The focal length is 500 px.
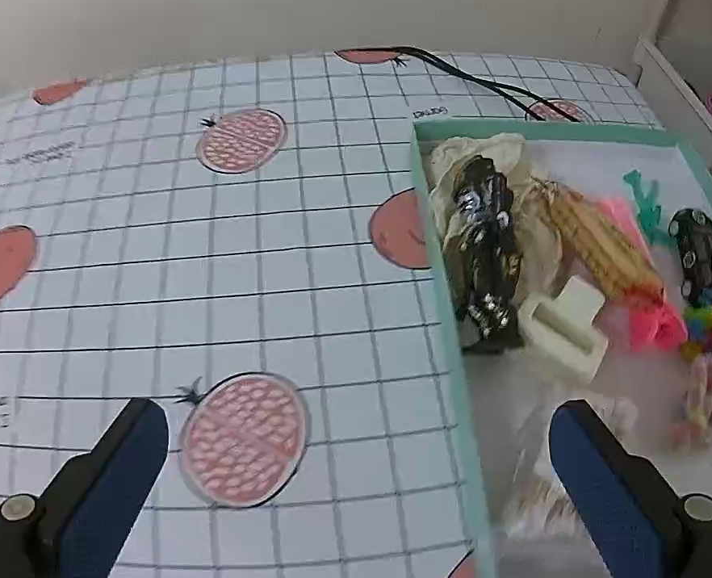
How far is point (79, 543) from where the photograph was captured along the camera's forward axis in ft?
0.214

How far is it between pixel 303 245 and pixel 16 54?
42.1cm

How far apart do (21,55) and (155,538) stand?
19.69 inches

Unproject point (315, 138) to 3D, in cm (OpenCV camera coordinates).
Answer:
(-2.9, -10.6, 34.0)

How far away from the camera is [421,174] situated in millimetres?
289

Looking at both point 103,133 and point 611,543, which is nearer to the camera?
point 611,543

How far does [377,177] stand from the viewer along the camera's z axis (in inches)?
12.71

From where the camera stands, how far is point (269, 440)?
0.228 meters

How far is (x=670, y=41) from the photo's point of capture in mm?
473

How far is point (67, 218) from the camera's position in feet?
0.961

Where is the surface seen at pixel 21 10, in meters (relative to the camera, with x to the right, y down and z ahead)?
(-0.344, -0.280, 0.362)

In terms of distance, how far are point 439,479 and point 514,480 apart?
3.6cm

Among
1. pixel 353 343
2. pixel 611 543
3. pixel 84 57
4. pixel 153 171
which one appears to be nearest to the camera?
pixel 611 543

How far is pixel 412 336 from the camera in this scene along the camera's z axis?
0.262 meters

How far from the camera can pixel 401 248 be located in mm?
293

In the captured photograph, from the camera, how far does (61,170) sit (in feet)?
1.040

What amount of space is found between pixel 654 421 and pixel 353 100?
30.7 centimetres

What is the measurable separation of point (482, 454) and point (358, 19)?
423 millimetres

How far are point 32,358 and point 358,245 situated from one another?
204 mm

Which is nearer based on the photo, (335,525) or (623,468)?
(623,468)

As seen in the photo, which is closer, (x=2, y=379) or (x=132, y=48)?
(x=2, y=379)

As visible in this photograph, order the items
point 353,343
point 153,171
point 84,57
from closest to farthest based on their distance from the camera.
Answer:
point 353,343 < point 153,171 < point 84,57

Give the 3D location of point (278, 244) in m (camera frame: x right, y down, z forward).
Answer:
(-0.046, -0.026, 0.290)
